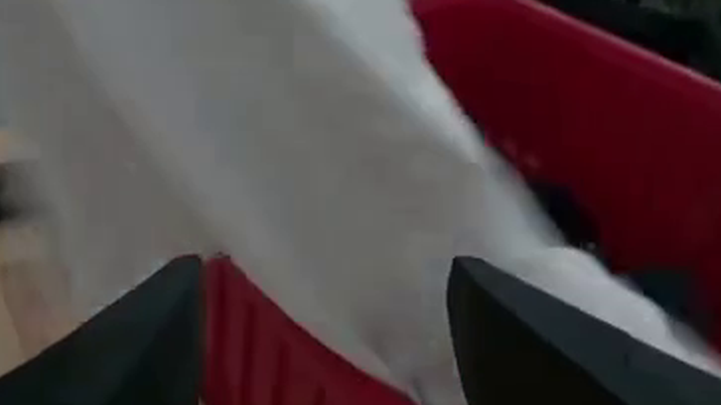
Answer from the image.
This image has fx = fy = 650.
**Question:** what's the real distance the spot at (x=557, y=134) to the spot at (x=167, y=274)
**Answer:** about 60.7 centimetres

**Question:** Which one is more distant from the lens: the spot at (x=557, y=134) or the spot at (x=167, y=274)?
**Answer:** the spot at (x=557, y=134)

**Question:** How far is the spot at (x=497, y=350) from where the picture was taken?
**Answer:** about 9.3 centimetres

